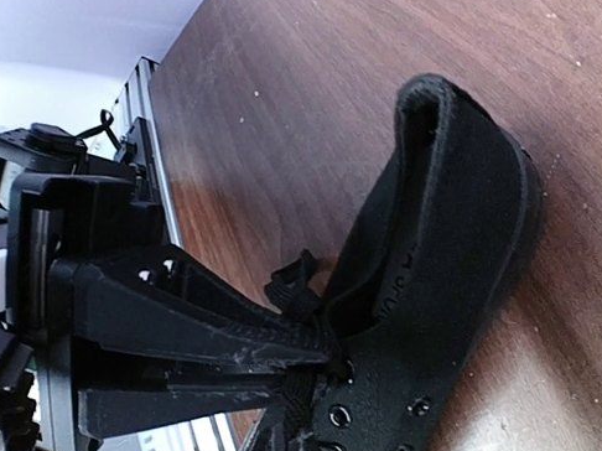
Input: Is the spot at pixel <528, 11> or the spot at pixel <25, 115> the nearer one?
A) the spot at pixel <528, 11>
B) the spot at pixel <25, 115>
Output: A) the spot at pixel <528, 11>
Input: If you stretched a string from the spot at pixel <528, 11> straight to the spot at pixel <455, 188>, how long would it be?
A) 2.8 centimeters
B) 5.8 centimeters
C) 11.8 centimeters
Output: C) 11.8 centimeters
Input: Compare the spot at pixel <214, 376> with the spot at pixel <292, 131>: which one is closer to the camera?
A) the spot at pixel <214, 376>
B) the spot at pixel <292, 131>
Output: A) the spot at pixel <214, 376>
